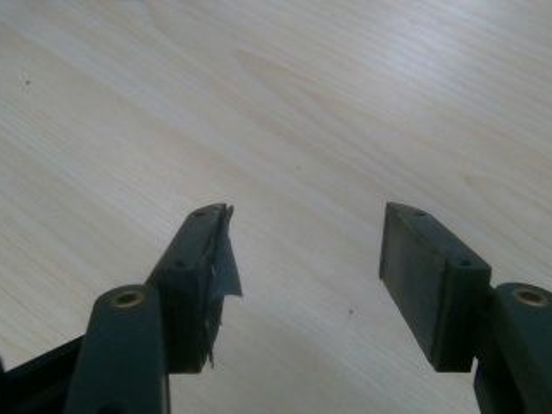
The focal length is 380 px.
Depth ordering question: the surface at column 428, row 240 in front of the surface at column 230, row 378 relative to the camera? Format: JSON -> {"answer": true}
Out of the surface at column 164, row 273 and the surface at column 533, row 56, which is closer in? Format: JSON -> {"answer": "surface at column 164, row 273"}
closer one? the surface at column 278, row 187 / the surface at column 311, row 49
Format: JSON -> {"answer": "surface at column 278, row 187"}
